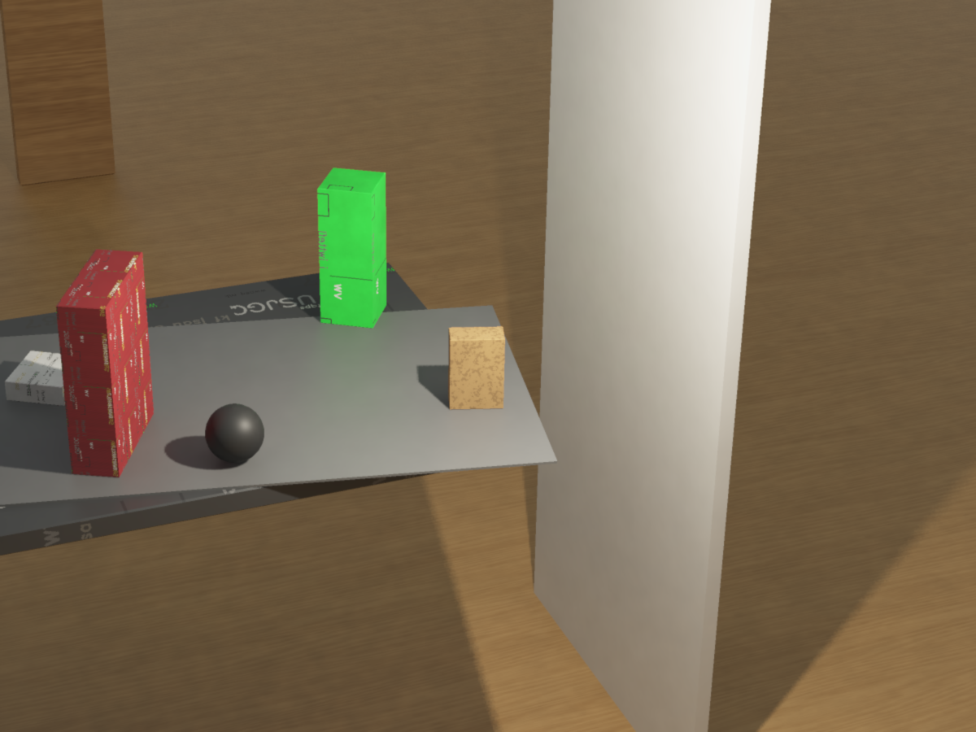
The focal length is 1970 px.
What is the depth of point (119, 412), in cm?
217.7
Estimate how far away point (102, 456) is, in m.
2.18
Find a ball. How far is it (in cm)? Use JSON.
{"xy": [234, 433], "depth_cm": 218.8}
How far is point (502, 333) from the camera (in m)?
2.32
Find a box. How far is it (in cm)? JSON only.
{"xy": [352, 247], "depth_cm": 248.6}
